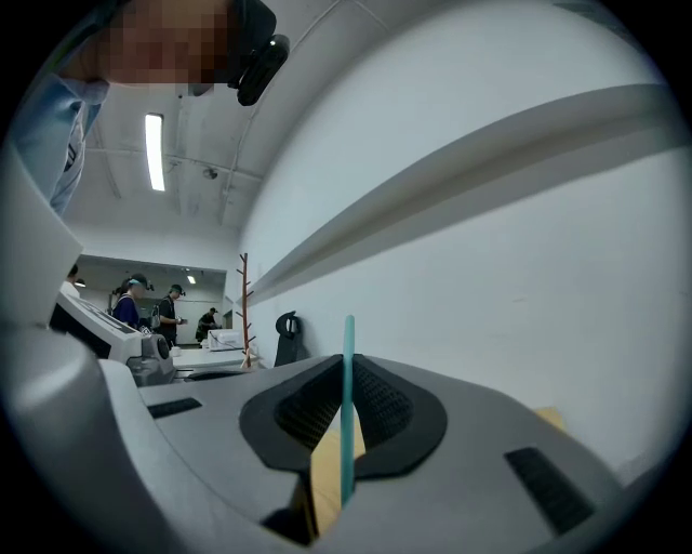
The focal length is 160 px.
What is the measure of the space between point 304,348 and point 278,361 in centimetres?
23.8

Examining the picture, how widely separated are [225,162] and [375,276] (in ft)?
8.852

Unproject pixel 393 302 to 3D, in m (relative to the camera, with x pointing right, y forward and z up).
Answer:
(0.170, 0.588, -0.105)

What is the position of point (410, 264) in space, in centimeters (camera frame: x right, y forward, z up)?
(22.1, 54.9, 3.4)

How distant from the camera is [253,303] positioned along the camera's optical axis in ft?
6.976

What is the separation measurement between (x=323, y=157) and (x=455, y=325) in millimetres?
976

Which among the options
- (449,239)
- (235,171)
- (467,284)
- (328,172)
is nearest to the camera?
(467,284)

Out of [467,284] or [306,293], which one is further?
[306,293]

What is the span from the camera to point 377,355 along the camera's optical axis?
0.612 metres

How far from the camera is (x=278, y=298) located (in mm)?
1417

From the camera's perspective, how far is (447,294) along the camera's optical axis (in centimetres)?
45.1

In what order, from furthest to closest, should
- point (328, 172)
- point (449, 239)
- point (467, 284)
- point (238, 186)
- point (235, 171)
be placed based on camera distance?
point (238, 186), point (235, 171), point (328, 172), point (449, 239), point (467, 284)

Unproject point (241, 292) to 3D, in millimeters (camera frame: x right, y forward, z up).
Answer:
(-1631, 2262, -286)

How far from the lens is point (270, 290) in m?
1.585

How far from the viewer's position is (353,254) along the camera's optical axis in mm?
760

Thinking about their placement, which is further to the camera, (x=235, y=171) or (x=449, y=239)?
(x=235, y=171)

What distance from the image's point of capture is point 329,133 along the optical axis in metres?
0.782

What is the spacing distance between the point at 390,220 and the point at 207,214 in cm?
383.5

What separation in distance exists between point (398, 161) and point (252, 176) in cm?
233.9

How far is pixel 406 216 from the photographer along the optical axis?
572mm

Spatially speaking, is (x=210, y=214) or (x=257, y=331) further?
(x=210, y=214)

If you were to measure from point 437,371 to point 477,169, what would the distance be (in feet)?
2.165

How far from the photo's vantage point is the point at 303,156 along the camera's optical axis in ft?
3.281
